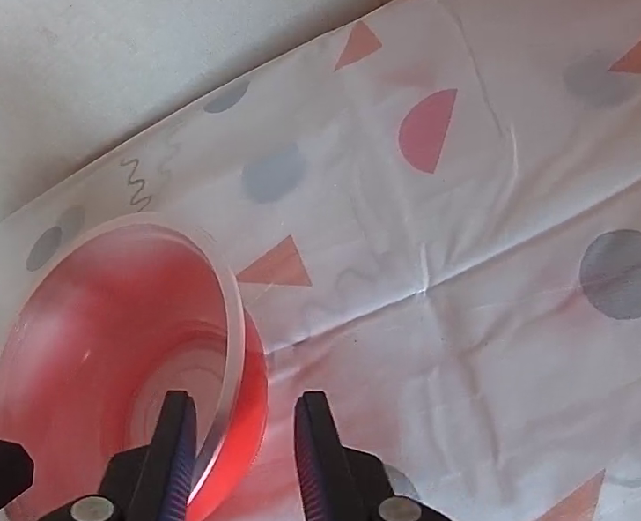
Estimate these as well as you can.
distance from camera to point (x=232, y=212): 9.1 in
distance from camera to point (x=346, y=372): 6.8 in
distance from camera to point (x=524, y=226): 6.6 in
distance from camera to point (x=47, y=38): 10.4 in
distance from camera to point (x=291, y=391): 7.0 in
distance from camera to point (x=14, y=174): 13.0 in
